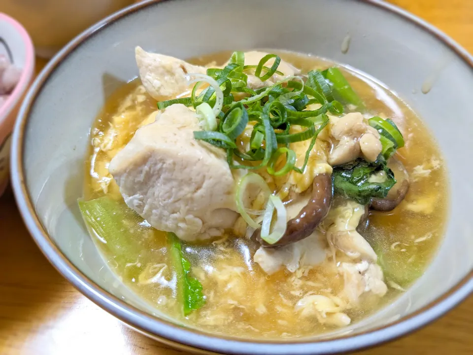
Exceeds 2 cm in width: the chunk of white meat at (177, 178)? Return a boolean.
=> true
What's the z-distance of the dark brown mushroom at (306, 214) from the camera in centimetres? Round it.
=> 16 cm
